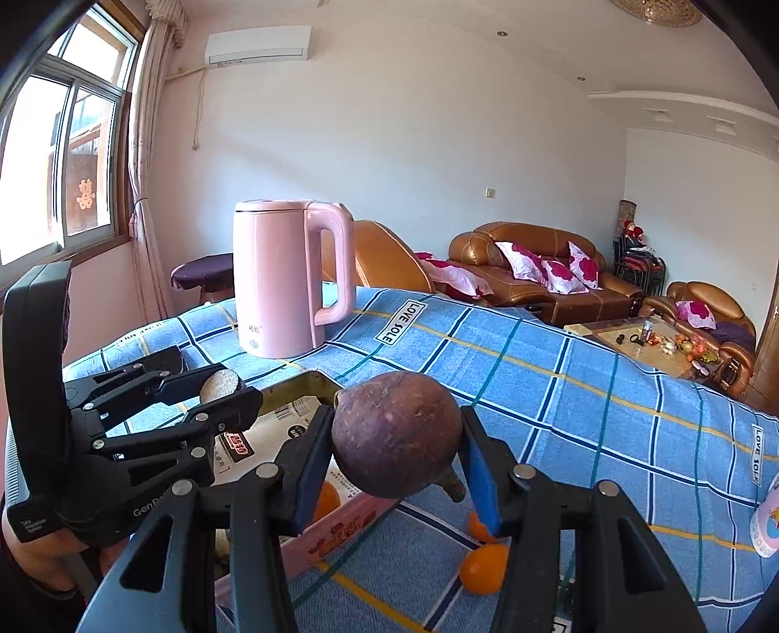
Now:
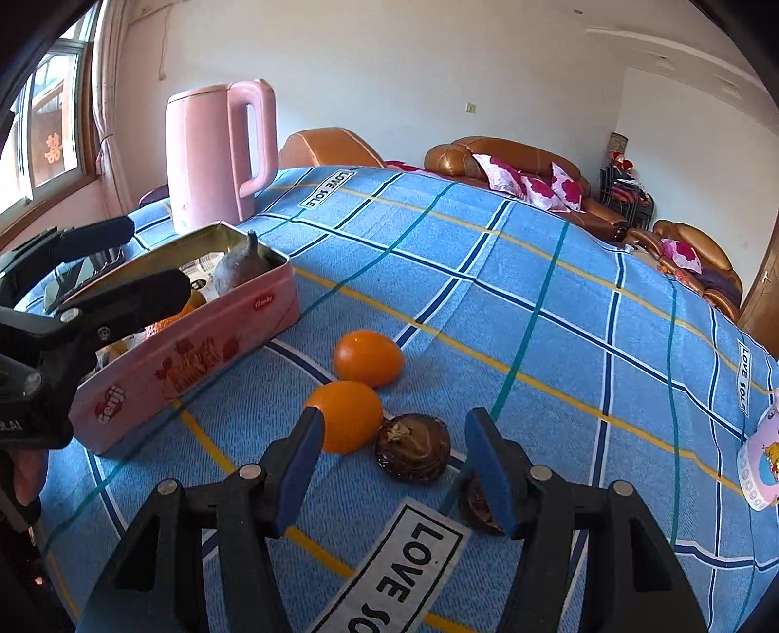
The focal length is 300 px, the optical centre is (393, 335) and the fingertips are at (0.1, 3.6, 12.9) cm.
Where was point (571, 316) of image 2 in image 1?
[623, 448]
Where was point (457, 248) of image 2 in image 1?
[532, 395]
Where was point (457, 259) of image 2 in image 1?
[534, 407]
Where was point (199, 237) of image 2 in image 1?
[293, 382]
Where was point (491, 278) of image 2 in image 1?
[563, 424]
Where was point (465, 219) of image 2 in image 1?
[535, 363]
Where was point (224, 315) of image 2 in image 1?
[369, 499]
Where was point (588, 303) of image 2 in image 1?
[635, 432]
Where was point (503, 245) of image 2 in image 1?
[569, 389]
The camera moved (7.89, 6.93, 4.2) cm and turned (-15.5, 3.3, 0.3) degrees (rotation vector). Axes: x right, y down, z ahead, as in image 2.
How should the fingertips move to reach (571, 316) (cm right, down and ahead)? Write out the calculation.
In image 1: (623, 448)
Lens distortion: too large to triangulate
Depth ≈ 23.3 cm
Right of the camera ≈ 15.9 cm
Down from the camera ≈ -1.6 cm
Offset = (right, down, depth) − fingertips = (15.9, -1.6, 23.3) − (0.1, 3.6, 12.9) = (15.8, -5.2, 10.4) cm
Between the fingers? no
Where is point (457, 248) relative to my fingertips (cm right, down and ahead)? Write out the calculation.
In image 1: (532, 395)
Lens distortion: too large to triangulate
Depth ≈ 29.0 cm
Right of the camera ≈ 6.5 cm
Down from the camera ≈ -8.8 cm
Offset = (right, down, depth) − fingertips = (6.5, -8.8, 29.0) − (0.1, 3.6, 12.9) = (6.4, -12.4, 16.1) cm
Between the fingers? no
